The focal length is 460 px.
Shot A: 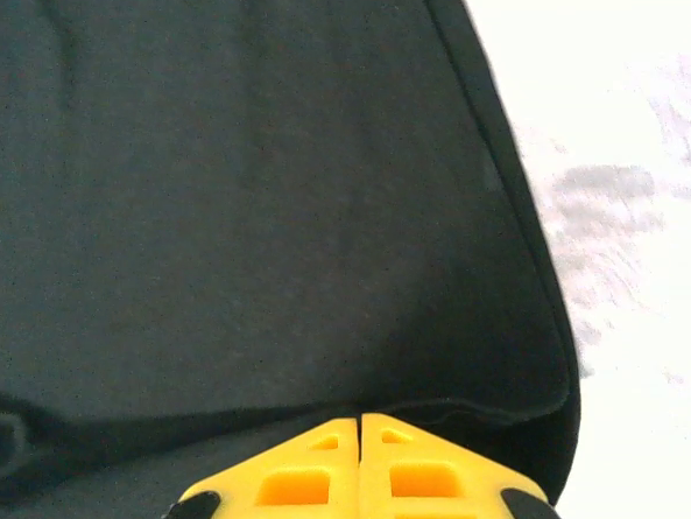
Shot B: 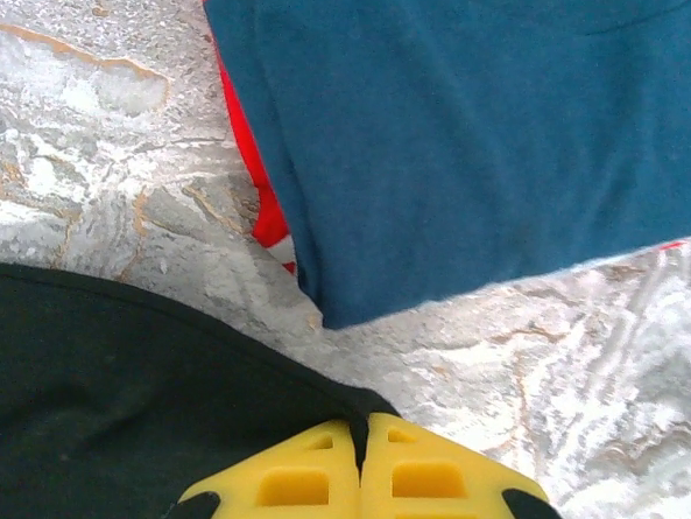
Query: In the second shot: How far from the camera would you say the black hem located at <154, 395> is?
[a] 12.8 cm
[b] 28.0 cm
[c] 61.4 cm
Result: a
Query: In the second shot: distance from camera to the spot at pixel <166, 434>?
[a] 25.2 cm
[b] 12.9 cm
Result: b
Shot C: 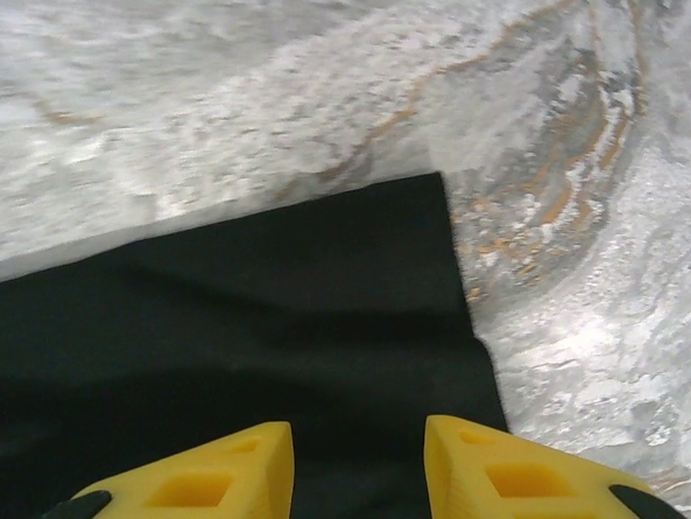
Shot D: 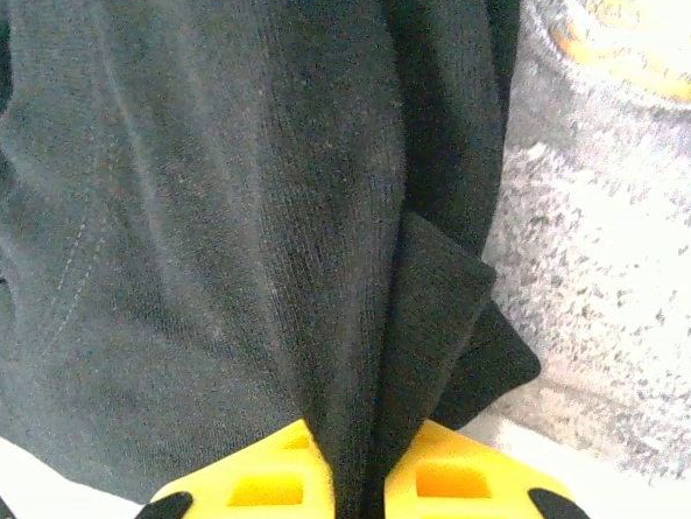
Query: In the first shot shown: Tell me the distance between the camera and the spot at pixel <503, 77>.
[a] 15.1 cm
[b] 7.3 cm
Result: a
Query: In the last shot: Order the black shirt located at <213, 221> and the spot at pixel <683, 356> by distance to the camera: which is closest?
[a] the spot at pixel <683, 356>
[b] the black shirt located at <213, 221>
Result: a
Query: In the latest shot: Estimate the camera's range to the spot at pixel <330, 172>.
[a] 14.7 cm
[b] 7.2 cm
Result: b
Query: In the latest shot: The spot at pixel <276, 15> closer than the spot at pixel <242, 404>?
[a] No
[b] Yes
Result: b
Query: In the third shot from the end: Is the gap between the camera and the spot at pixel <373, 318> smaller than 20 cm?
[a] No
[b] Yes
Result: b
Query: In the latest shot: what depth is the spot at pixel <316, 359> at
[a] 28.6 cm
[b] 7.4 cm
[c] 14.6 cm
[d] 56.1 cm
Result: b
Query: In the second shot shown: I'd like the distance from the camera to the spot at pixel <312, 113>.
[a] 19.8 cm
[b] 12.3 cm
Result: b
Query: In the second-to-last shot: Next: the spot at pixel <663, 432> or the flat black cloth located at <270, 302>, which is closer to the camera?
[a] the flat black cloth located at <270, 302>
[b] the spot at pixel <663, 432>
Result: a
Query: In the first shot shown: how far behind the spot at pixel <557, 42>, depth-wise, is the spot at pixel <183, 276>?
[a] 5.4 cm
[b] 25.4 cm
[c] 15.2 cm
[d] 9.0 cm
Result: d
